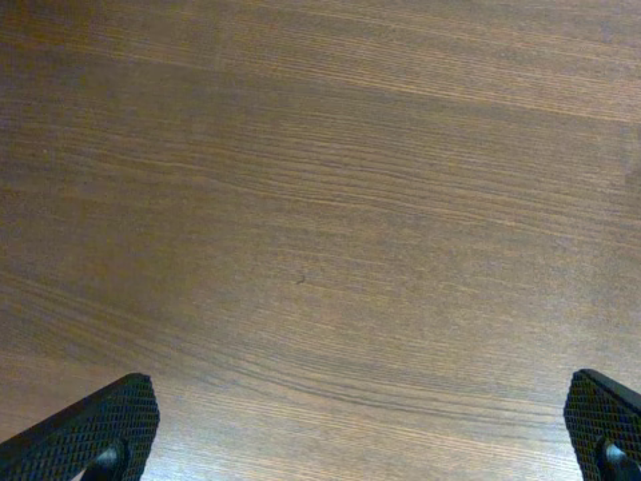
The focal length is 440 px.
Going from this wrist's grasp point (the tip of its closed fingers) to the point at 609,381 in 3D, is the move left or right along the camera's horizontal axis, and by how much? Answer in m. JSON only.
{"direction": "right", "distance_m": 0.048}

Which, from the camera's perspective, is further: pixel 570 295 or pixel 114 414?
pixel 570 295

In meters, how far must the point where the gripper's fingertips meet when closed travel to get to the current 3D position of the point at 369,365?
0.28

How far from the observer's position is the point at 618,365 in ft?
1.07

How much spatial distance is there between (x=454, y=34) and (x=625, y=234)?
224mm

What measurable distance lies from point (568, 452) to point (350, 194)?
0.907 feet

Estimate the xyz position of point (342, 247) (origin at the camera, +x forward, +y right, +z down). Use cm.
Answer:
(37.2, 2.0, 0.6)

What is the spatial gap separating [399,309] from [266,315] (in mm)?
114

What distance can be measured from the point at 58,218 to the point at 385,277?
30.3 centimetres

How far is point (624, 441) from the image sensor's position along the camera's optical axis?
7.1 centimetres

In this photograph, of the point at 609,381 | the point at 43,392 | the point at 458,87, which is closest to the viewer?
the point at 609,381

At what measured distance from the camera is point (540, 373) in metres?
0.34

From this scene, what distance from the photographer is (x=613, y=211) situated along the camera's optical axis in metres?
0.34

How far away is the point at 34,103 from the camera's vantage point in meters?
0.43

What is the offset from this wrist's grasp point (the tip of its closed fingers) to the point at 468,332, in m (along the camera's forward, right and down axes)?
(0.254, 0.114, 0.042)

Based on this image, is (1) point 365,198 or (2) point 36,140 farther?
(2) point 36,140

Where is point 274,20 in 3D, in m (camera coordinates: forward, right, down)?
(0.398, -0.041, -0.199)

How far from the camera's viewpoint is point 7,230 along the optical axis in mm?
427

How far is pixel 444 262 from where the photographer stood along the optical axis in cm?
35.6

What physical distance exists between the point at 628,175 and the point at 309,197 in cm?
26.9

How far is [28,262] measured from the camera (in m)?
0.42

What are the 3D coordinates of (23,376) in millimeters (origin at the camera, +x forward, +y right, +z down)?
(414, -265, 122)

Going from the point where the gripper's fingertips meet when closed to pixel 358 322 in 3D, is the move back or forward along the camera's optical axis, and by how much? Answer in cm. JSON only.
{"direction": "forward", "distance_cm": 27.0}

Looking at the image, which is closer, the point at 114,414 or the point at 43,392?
the point at 114,414

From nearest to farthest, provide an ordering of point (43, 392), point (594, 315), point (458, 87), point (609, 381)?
point (609, 381), point (594, 315), point (458, 87), point (43, 392)

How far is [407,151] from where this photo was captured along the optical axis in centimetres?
36.8

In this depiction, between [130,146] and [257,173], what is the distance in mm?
122
